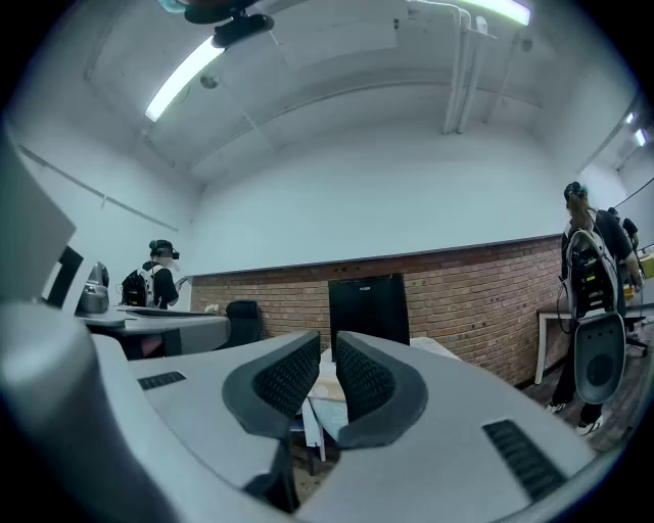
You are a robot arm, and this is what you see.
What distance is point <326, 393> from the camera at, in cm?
about 55.9 cm
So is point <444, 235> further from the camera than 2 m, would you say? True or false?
false
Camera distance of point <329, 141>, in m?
about 1.667 m
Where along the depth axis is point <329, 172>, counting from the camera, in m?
about 1.533 m
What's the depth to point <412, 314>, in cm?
about 110.7 cm
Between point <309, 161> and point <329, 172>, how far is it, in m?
about 0.353 m
